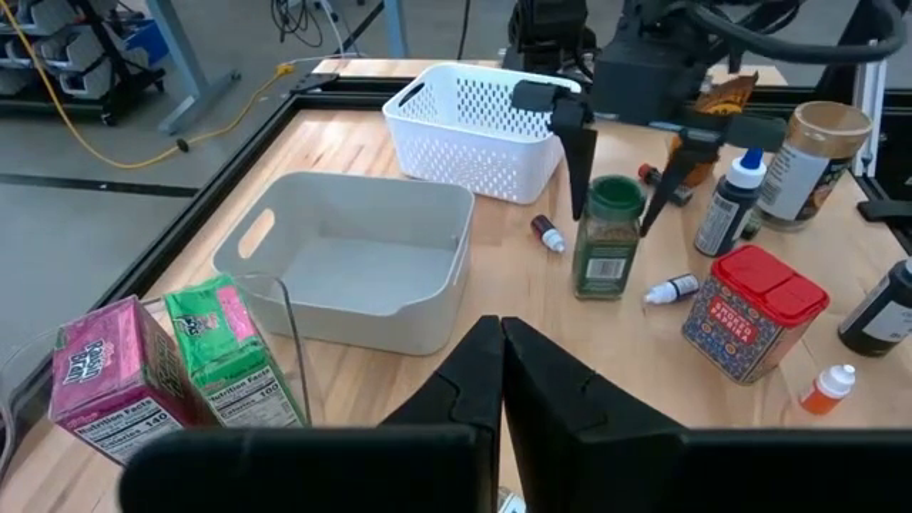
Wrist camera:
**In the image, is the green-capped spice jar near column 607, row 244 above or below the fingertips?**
above

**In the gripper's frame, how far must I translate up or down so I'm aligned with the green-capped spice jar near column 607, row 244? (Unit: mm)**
56 mm down

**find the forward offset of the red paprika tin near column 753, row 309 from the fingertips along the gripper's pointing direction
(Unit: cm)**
roughly 18.5 cm

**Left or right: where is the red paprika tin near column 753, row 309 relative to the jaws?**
right

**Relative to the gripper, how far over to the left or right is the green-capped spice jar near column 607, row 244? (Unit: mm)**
105 mm to the right

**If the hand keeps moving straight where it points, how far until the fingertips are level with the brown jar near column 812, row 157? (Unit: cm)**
roughly 31.4 cm

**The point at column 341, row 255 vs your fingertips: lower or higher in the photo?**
higher

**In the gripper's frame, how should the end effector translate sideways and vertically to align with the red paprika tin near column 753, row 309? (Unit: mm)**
188 mm to the right; 82 mm down

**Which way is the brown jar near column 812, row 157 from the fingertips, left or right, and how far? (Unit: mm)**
300 mm to the right

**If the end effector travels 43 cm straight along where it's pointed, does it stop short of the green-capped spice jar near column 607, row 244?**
no

